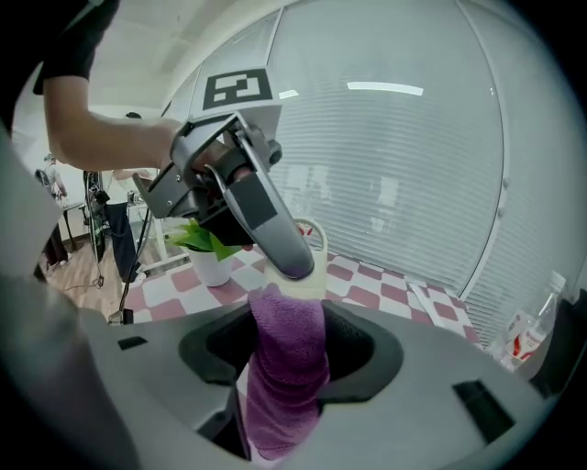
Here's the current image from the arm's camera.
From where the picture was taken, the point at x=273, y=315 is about 9.0 cm away.
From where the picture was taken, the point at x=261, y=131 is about 10.0 cm away.
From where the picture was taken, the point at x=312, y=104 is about 46.4 cm away.
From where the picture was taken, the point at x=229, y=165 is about 8.7 cm away.
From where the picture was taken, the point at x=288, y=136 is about 56.0 cm away.
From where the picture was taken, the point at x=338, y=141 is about 46.4 cm away.
